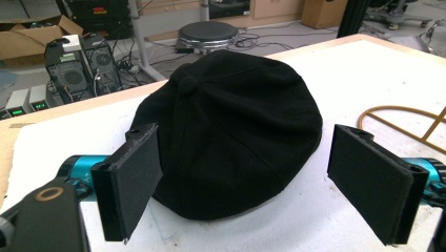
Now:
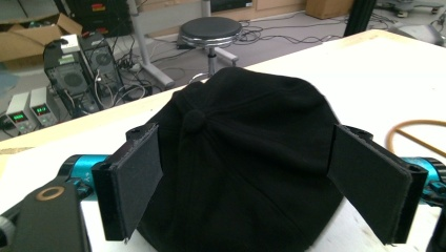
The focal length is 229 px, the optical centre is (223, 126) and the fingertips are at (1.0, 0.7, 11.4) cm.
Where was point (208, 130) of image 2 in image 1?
[199, 93]
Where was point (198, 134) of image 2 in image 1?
[190, 96]
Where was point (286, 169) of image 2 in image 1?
[264, 127]
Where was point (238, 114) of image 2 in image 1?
[225, 84]
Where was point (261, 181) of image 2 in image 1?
[242, 135]
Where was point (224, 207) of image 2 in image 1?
[210, 153]
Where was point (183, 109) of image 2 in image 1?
[178, 78]
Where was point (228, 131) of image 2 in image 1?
[216, 94]
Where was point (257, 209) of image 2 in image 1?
[237, 156]
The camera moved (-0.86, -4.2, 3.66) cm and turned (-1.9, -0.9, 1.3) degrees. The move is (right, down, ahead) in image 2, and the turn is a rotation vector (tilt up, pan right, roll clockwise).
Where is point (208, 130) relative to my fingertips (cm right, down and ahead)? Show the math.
Same point in image 1: (199, 93)
Lens distortion: small
Corrected for the turn = (199, 93) rotated by (1.9, 0.9, -1.3) degrees = (202, 86)
Disparity in y = 86 - 130 = -44 px
Pixels from centre = 86 - 126 = -40 px
Depth = (focal length * move down - pixels from centre * move ahead) / disparity = (229 * (-4.2) - (-40) * 3.66) / (-44) = (-961.8 - (-146.4)) / (-44) = -815.4 / (-44) = 18.5 cm
Right of the camera = (x - centre x) * depth / focal length = (208 - 223) * 18.5 / 229 = -1.2 cm
Down from the camera = (y - centre y) * depth / focal length = (130 - 126) * 18.5 / 229 = 0.3 cm
From the fingertips = (right, down, depth) - fingertips = (-1.2, 0.3, 18.5) - (1.0, 0.7, 11.4) = (-2.2, -0.4, 7.1) cm
Between the fingers? no
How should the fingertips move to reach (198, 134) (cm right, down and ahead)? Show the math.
Same point in image 1: (190, 96)
Lens distortion: small
Corrected for the turn = (190, 96) rotated by (1.9, 0.9, -1.3) degrees = (193, 89)
Disparity in y = 89 - 134 = -45 px
Pixels from centre = 89 - 126 = -37 px
Depth = (focal length * move down - pixels from centre * move ahead) / disparity = (229 * (-4.2) - (-37) * 3.66) / (-45) = (-961.8 - (-135.42)) / (-45) = -826.38 / (-45) = 18.4 cm
Right of the camera = (x - centre x) * depth / focal length = (198 - 223) * 18.4 / 229 = -2.0 cm
Down from the camera = (y - centre y) * depth / focal length = (134 - 126) * 18.4 / 229 = 0.6 cm
From the fingertips = (right, down, depth) - fingertips = (-2.0, 0.6, 18.4) - (1.0, 0.7, 11.4) = (-3.0, -0.1, 7.0) cm
Between the fingers? no
